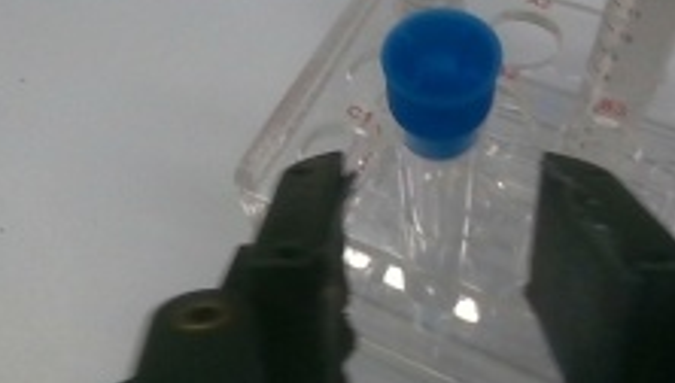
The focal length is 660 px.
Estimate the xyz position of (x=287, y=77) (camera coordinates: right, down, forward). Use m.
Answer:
(-0.018, -0.042, 0.242)

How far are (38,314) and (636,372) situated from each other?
18.0cm

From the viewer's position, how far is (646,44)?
0.423ft

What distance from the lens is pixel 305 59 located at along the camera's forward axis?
9.67 inches

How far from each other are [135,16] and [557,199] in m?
0.22

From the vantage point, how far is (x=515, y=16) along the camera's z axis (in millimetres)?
155

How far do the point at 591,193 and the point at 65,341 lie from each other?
164mm

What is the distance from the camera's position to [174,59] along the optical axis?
0.25 meters

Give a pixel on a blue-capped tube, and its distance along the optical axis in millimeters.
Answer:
[439, 80], 91 millimeters

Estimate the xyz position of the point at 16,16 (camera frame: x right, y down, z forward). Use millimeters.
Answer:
(-129, -71, 271)

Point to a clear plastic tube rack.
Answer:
(329,120)

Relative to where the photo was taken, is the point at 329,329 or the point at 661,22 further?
the point at 661,22

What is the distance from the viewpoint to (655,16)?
123 mm

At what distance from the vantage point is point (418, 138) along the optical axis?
0.324 ft

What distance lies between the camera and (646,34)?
0.418ft

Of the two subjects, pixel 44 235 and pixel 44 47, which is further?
pixel 44 47

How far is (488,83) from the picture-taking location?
0.295 ft

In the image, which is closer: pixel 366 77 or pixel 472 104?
pixel 472 104

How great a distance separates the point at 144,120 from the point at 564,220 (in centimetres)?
18.2
